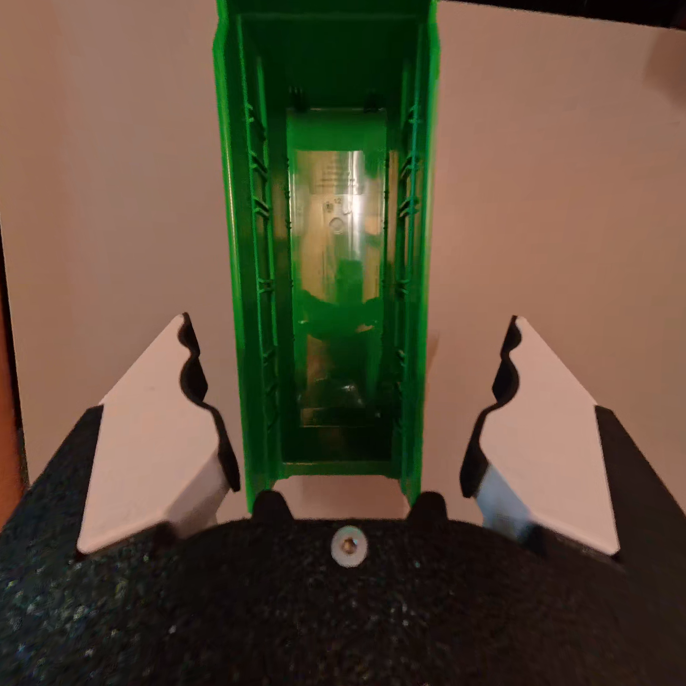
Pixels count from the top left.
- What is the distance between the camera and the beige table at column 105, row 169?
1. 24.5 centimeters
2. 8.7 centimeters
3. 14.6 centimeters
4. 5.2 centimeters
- 1.
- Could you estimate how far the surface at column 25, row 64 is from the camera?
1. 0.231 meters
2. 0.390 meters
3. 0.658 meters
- 1.
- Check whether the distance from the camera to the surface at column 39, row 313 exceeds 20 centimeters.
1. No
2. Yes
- 2.
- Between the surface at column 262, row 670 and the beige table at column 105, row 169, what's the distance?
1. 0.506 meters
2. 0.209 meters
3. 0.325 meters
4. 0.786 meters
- 3.
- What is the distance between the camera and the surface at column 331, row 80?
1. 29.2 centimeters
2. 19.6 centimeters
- 2.
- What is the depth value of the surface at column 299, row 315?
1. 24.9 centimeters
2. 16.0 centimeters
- 1.
